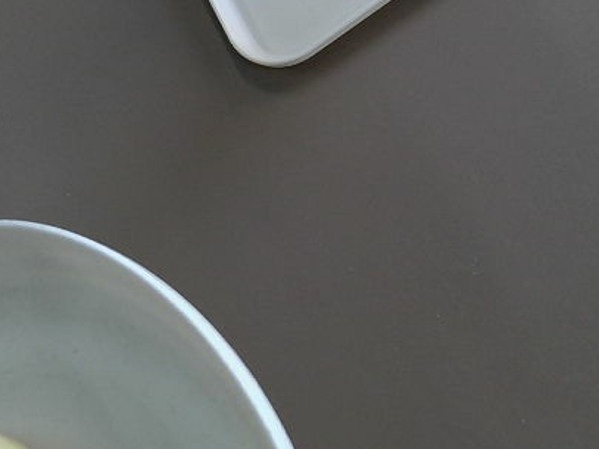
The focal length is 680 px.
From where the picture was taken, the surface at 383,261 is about 13.3 in away.
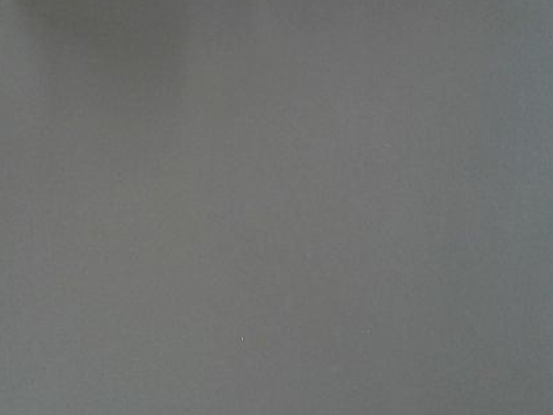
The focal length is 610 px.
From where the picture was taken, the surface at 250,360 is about 14.7 in away.
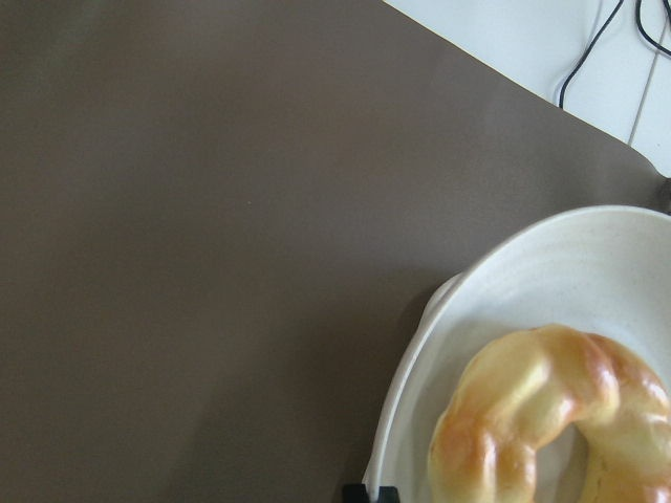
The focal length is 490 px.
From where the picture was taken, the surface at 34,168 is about 8.5 in away.
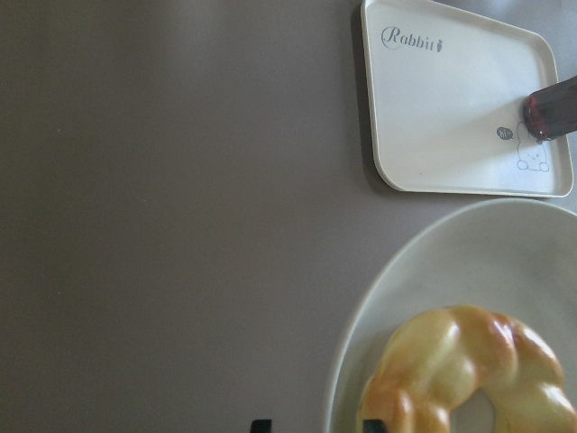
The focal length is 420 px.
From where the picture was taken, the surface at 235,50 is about 14.6 in away.
